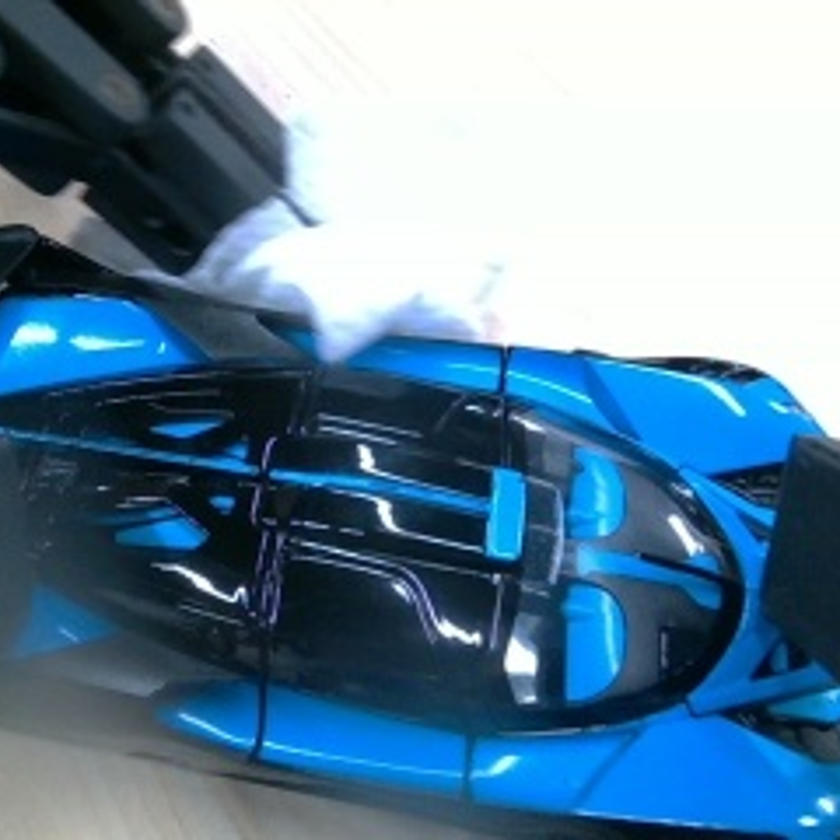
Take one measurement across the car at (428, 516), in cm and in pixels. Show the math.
Actual size: about 6.2 cm
Opposite edges: (378, 788), (460, 344)
Size in the image = sqrt((460 - 378)^2 + (788 - 344)^2) = 452 px
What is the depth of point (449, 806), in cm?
8.7
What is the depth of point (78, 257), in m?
0.118
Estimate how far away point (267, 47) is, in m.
0.191
